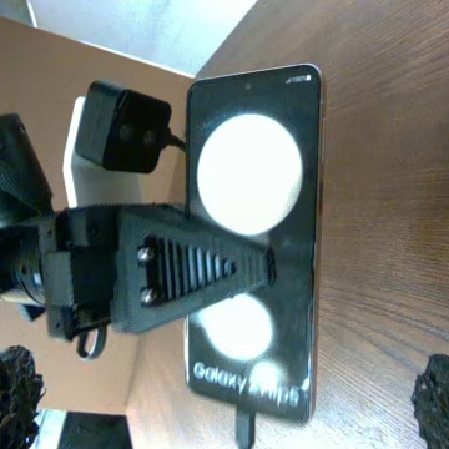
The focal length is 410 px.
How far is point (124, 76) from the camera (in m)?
0.921
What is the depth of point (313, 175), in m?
0.172
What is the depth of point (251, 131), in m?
0.189
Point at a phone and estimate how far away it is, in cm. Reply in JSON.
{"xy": [253, 114], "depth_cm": 18.7}
